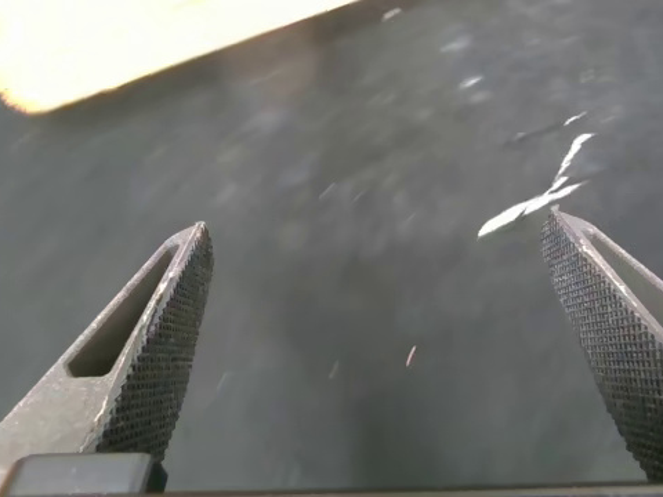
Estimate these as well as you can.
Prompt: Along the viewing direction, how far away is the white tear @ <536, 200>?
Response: 355mm.

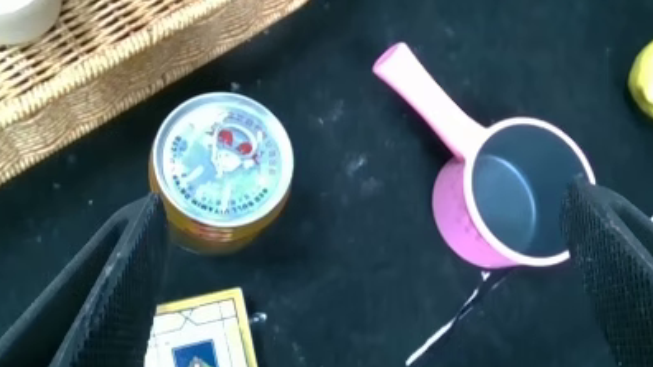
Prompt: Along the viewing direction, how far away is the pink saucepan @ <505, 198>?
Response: 356mm.

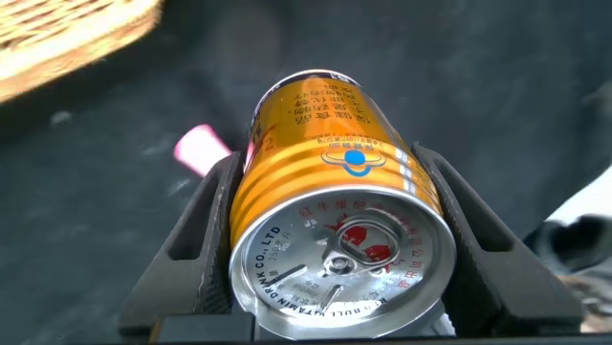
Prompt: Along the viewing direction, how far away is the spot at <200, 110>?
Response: 237mm.

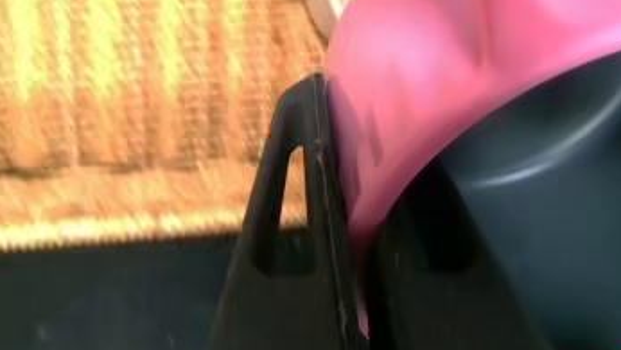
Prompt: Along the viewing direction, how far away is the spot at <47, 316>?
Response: 256mm.

